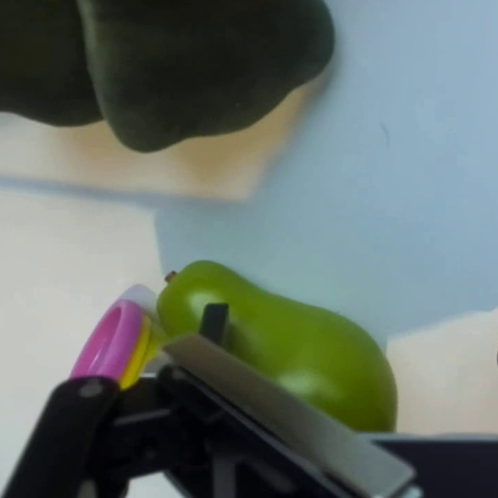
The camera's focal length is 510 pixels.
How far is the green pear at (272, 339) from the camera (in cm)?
18.9
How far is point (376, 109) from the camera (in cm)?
15.5
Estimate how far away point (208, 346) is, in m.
0.123
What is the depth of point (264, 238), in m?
0.187
